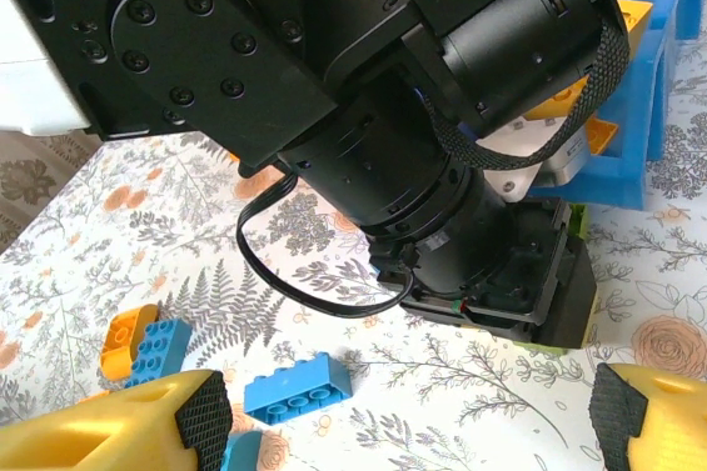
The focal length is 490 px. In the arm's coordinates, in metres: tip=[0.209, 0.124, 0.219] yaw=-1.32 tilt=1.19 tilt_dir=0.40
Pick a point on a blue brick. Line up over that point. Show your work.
Blue brick: at (315, 384)
Spot straight below the gripper: below the picture
Gap right in the picture ~ -0.129 m
Gap up in the picture ~ 0.084 m
Picture right, in the arm's axes = (cos(yaw), sin(yaw)) = (cos(-1.32), sin(-1.32)) = (0.248, -0.969)
Picture up, in the arm's axes = (-sin(yaw), cos(yaw)) = (0.969, 0.248)
Move = gap right * picture right + gap up * picture up = -0.129 * (0.248, -0.969) + 0.084 * (0.969, 0.248) = (0.049, 0.146) m
Goal = tip + move = (0.209, 0.124) + (0.049, 0.146) = (0.258, 0.270) m
Distance to move = sqrt(0.049**2 + 0.146**2) = 0.154 m
Lined up already (within 0.02 m)? 0.154 >= 0.02, so no
